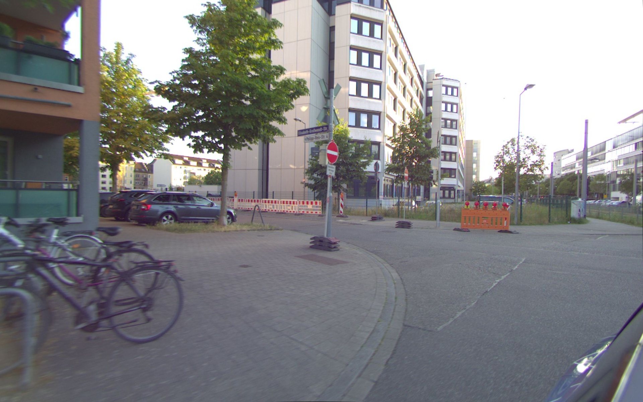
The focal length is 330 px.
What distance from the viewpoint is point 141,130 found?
66.7ft

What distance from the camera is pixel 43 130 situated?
30.3 feet

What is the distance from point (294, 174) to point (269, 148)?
3989mm

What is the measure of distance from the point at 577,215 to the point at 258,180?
27501mm

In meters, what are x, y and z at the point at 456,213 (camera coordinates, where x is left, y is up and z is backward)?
(-8.64, -0.96, -20.64)

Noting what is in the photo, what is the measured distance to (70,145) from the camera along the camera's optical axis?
1882cm

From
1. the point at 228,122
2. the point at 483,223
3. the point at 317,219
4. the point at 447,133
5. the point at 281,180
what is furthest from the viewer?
the point at 447,133

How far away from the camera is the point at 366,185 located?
117 ft

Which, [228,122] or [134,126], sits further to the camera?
[134,126]

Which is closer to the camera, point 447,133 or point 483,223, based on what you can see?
point 483,223

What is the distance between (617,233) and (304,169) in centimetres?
1940

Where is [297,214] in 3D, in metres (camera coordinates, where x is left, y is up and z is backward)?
(1.40, -1.21, -23.88)

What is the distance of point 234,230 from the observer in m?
12.0

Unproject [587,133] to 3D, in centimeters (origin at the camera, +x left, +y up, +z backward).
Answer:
(-2034, 461, -2499)

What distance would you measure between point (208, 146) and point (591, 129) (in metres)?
27.6

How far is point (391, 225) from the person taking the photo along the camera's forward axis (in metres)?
16.9

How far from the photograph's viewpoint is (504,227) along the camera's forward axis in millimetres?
15550

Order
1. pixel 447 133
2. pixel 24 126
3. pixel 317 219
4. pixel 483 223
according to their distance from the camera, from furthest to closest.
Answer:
pixel 447 133
pixel 317 219
pixel 483 223
pixel 24 126

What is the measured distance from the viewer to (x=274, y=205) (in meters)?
26.9

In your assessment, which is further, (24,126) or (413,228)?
(413,228)

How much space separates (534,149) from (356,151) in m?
13.0

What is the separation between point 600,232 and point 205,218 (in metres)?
17.9

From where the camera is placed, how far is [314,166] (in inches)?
1089
